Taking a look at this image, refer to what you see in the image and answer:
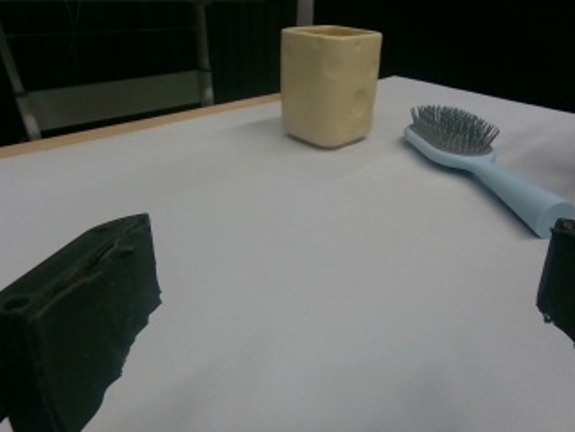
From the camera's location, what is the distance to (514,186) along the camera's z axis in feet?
0.98

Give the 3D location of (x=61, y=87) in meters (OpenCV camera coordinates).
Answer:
(-0.922, -0.528, 1.649)

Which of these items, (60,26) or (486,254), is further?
(60,26)

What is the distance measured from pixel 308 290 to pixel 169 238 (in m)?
0.11

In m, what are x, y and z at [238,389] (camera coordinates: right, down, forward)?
(-0.021, 0.076, 0.173)

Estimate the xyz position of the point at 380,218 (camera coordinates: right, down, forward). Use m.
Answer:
(0.071, 0.002, 0.296)

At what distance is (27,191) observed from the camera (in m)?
0.33

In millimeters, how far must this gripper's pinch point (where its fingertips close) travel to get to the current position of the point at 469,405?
109

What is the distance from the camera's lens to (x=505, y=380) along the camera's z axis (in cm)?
17.3

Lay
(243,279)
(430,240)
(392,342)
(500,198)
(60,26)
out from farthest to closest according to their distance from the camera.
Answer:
(60,26) > (500,198) > (430,240) > (243,279) > (392,342)

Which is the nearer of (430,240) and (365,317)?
(365,317)

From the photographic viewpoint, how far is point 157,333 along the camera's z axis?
200mm

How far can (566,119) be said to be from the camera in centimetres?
52.1

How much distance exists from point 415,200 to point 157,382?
0.24m

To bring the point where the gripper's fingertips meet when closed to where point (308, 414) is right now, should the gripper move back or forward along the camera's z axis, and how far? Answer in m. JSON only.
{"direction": "forward", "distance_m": 0.049}

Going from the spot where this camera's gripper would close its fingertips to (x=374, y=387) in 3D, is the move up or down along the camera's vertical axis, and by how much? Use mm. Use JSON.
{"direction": "down", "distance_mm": 69}

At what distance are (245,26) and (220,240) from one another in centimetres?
160.8

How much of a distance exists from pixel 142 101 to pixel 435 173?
167.8 cm

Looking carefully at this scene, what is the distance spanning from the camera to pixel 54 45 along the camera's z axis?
64.26 inches

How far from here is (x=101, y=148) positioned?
413 mm

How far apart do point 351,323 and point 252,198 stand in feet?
0.49

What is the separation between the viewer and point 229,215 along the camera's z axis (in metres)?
0.30

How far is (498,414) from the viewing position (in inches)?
6.26

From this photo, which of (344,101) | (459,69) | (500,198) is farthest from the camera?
(459,69)

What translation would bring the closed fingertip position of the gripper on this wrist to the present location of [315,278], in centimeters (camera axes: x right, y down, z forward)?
(0.1, 3.0, 12.4)

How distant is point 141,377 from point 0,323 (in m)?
0.14

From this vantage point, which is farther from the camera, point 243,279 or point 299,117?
point 299,117
